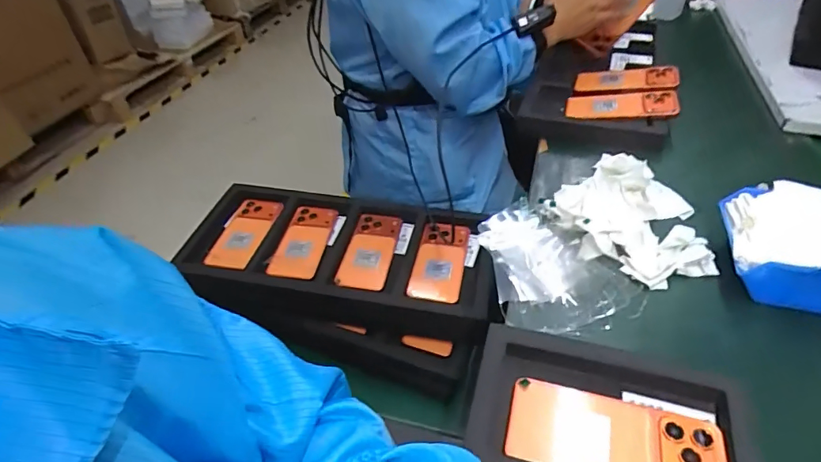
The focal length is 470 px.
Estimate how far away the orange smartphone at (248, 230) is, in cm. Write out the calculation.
Opposite edges: (265, 200), (221, 267)
True span across the view: about 13.7 cm
Span in pixels = sqrt((265 - 221)^2 + (267 - 200)^2) = 80 px
Depth = focal length * true span / span in pixels = 470 * 13.7 / 80 = 80.5 cm
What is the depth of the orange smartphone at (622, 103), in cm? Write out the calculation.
Opposite edges: (564, 107), (679, 103)
True span across the view: about 18.5 cm
Span in pixels = sqrt((679 - 564)^2 + (107 - 103)^2) = 115 px
Depth = focal length * true span / span in pixels = 470 * 18.5 / 115 = 75.6 cm
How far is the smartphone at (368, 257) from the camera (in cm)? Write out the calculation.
Opposite edges: (380, 215), (357, 289)
True span across the view: about 12.4 cm
Span in pixels = sqrt((380 - 357)^2 + (289 - 215)^2) = 77 px
Depth = focal length * true span / span in pixels = 470 * 12.4 / 77 = 75.7 cm
